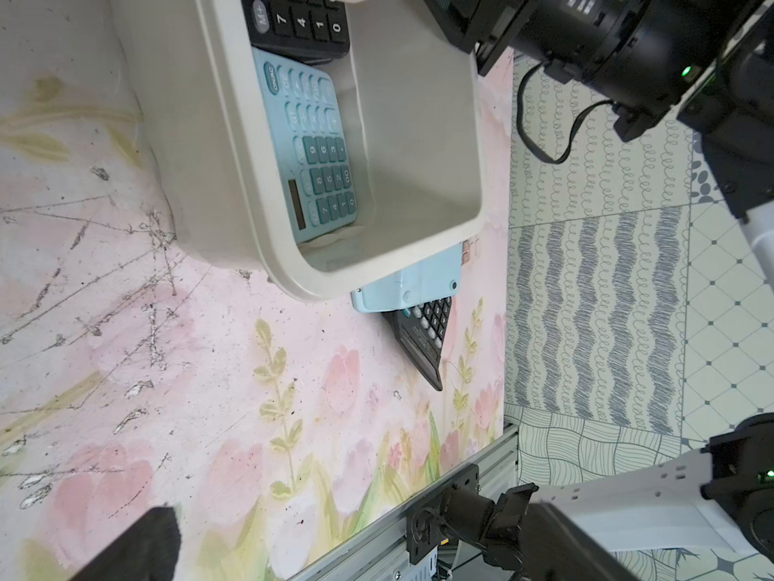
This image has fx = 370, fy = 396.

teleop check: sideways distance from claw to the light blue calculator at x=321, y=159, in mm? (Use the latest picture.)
Left by 23 millimeters
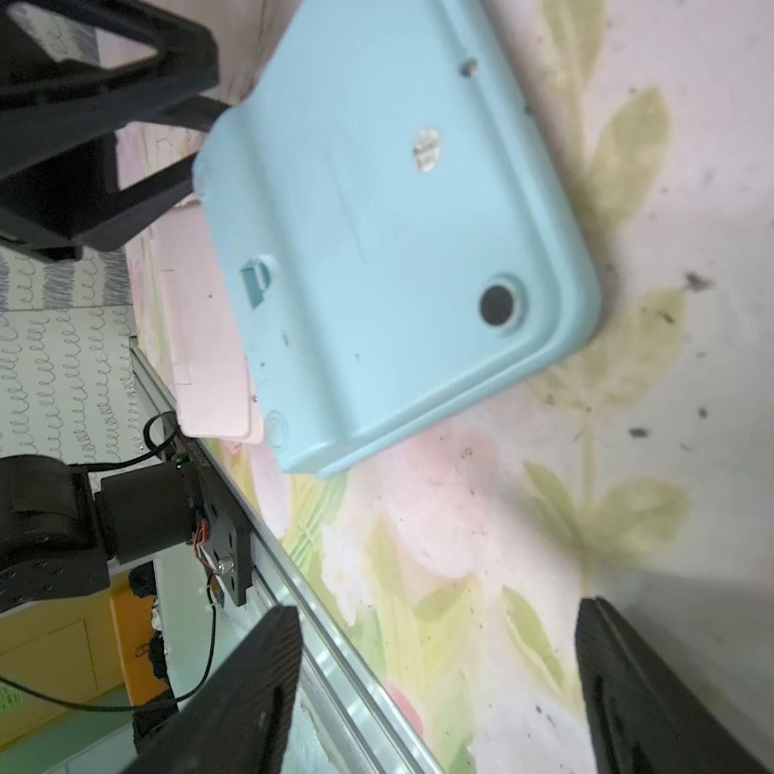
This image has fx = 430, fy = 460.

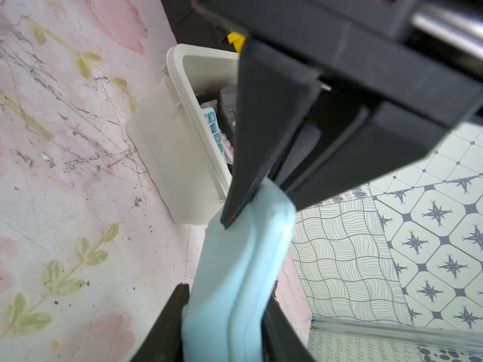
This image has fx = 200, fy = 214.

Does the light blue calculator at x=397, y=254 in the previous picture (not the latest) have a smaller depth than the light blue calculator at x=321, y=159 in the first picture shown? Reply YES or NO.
YES
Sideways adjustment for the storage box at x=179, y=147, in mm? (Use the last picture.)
Left by 49 millimeters
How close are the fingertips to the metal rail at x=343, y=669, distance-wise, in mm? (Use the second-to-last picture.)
155 millimeters
